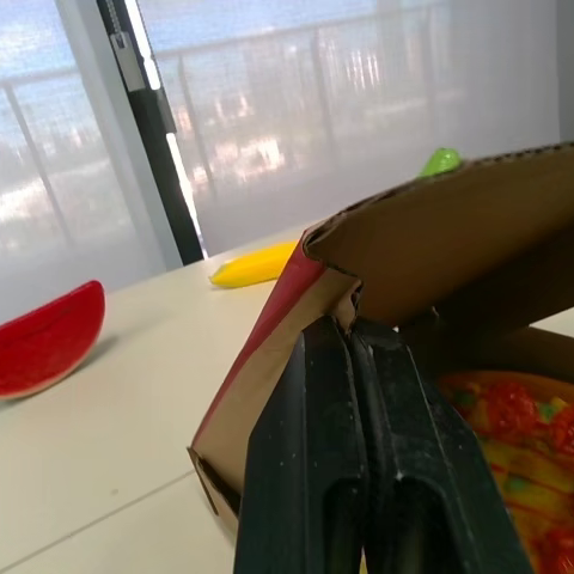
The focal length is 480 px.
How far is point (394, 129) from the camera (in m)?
0.929
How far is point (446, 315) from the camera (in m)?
0.277
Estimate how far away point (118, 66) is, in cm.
69.9
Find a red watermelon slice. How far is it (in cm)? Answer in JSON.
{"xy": [11, 361], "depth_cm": 38.9}
